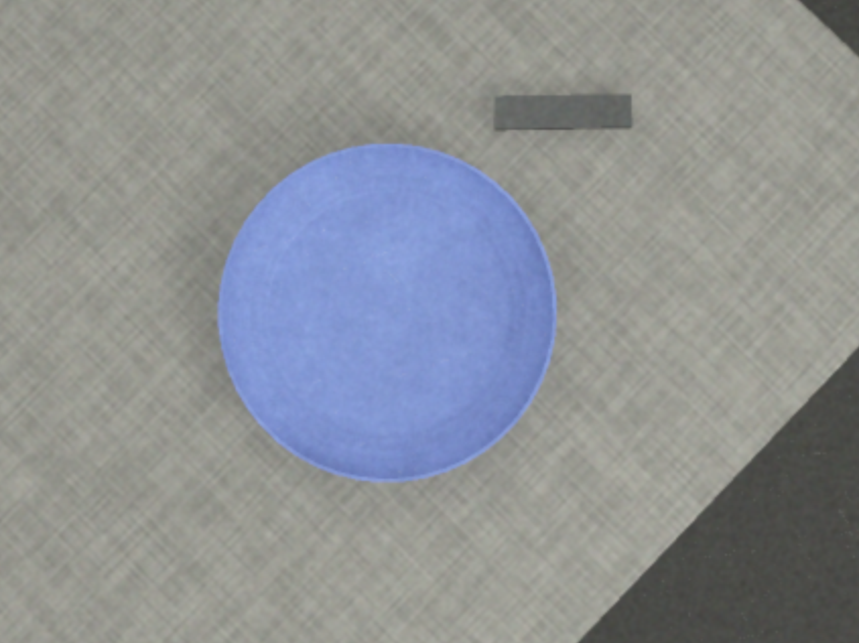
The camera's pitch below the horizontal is 89 degrees.
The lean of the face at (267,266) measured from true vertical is 69 degrees.
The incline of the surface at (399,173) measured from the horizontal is 26 degrees.
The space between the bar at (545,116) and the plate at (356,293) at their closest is 3 centimetres.
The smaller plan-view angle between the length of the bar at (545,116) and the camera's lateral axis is 1 degree.
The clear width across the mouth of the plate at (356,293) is 17 centimetres.
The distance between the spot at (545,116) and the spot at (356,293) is 14 centimetres.
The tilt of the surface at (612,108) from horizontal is 0 degrees.
